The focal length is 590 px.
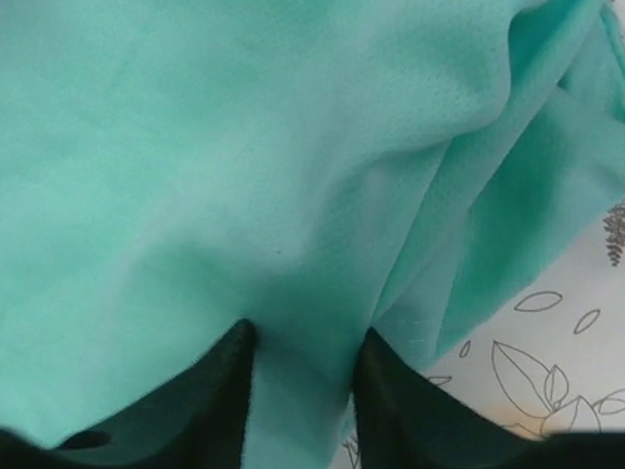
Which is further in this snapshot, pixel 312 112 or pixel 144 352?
pixel 144 352

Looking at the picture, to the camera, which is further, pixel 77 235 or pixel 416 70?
pixel 77 235

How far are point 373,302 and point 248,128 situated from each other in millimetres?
53

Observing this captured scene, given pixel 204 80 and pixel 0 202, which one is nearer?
pixel 204 80

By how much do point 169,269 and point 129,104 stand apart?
1.84 inches

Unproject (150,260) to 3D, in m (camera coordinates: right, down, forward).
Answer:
(-0.043, 0.007, 0.154)

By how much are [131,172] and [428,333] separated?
0.304 ft

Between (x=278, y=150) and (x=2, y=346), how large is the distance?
0.115 m

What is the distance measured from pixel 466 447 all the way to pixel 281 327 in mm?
74

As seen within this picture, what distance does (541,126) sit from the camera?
14.1cm

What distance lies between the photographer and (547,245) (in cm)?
15.1

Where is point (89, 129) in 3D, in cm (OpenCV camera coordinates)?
(-6.3, -2.9, 16.4)

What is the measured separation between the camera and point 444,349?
16.5 cm

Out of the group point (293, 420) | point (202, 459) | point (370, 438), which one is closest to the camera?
point (202, 459)

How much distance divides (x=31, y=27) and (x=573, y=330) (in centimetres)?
17.2

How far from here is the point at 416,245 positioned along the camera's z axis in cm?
13.4

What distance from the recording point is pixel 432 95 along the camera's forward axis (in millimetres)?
112

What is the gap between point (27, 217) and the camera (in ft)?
0.568

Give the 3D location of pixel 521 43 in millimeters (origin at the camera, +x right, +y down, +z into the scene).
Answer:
(45, -41, 126)

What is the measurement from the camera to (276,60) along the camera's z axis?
144mm

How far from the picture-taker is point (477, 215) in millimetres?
151

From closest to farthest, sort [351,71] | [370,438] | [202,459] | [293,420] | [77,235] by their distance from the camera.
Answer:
[202,459] < [370,438] < [351,71] < [293,420] < [77,235]

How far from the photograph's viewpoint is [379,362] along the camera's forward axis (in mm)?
110
